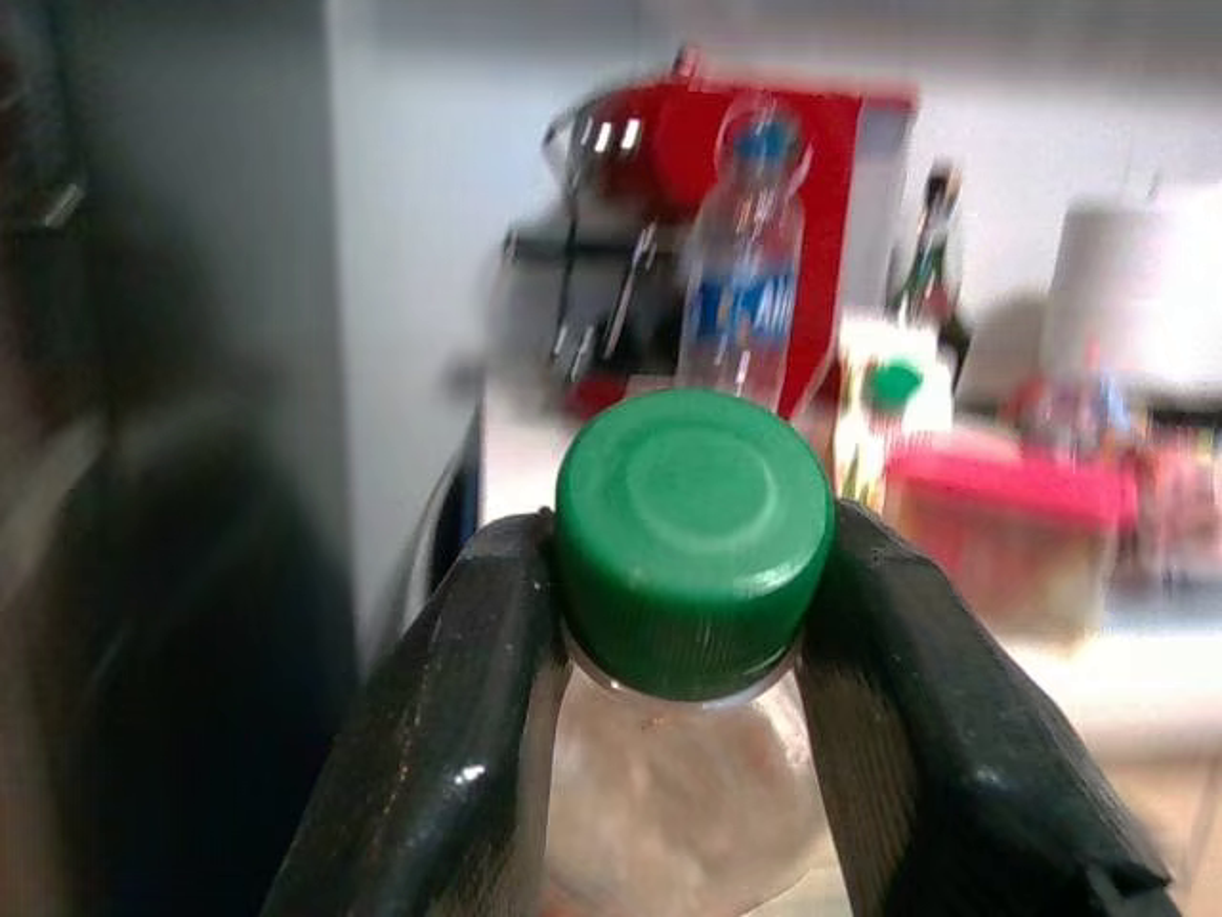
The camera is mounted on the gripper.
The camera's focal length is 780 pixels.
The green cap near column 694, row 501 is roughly 0.027 m across.
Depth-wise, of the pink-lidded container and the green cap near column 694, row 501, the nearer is the green cap.
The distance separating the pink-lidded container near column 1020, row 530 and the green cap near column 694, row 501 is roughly 0.283 m.
